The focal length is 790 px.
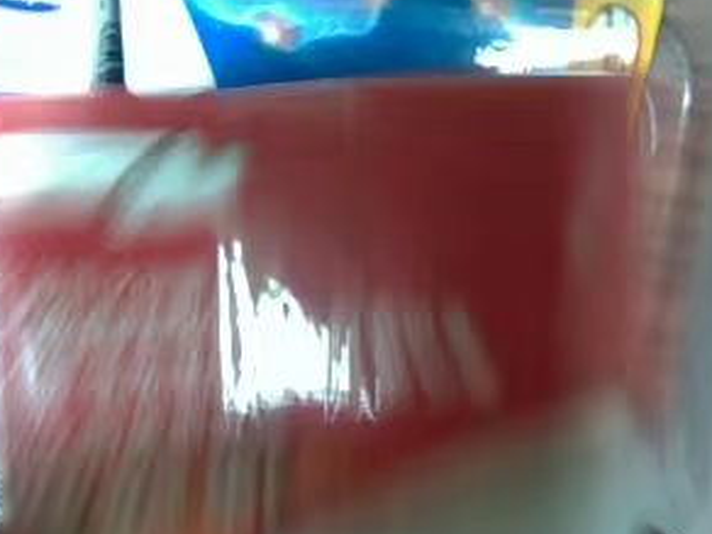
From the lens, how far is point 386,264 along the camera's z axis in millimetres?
84

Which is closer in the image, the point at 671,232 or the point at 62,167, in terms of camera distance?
the point at 62,167

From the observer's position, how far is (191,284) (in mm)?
82

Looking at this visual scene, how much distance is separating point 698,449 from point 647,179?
5.9 centimetres

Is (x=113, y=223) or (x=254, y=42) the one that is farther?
(x=254, y=42)

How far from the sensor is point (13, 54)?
0.115 meters

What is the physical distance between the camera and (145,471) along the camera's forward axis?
0.254 feet

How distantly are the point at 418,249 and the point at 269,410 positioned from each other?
23mm

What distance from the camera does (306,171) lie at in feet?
0.281

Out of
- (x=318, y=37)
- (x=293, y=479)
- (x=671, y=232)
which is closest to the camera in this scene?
(x=293, y=479)

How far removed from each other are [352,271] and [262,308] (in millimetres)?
10

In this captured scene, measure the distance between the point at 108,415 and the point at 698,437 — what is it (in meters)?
0.133

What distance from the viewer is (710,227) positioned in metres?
0.158

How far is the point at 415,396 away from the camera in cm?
8.1

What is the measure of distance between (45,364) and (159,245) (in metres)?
0.017

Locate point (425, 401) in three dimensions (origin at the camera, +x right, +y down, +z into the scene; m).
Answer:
(0.007, 0.014, 0.081)

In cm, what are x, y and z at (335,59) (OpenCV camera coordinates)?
(-0.3, -3.0, 11.5)

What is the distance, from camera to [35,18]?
113 mm

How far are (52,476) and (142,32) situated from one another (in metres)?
0.067

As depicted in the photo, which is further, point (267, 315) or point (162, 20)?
point (162, 20)

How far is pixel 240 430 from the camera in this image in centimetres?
7.9

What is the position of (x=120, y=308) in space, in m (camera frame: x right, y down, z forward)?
(-0.025, 0.004, 0.081)

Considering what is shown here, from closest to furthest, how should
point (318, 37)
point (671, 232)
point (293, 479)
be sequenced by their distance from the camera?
point (293, 479) → point (318, 37) → point (671, 232)
